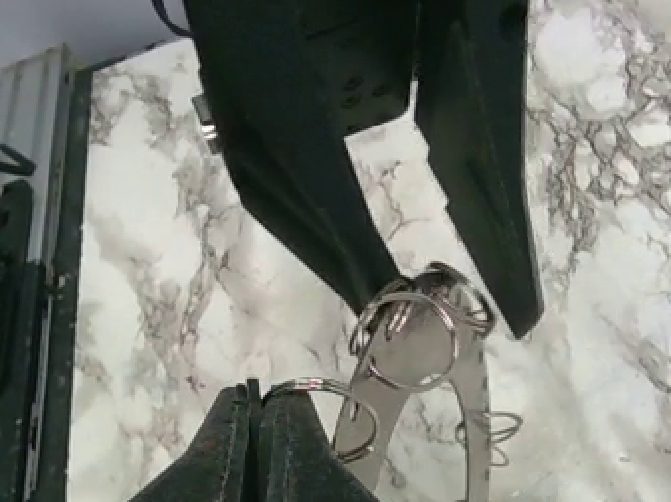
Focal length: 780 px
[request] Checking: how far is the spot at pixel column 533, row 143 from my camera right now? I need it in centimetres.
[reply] 46.9 centimetres
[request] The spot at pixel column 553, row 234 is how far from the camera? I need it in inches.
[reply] 16.5 inches
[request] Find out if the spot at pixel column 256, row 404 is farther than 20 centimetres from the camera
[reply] no
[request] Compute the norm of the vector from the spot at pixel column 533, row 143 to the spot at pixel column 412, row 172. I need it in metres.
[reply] 0.073 metres
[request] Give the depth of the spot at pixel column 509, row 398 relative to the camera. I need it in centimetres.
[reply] 36.1 centimetres
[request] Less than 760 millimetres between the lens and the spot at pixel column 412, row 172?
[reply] yes
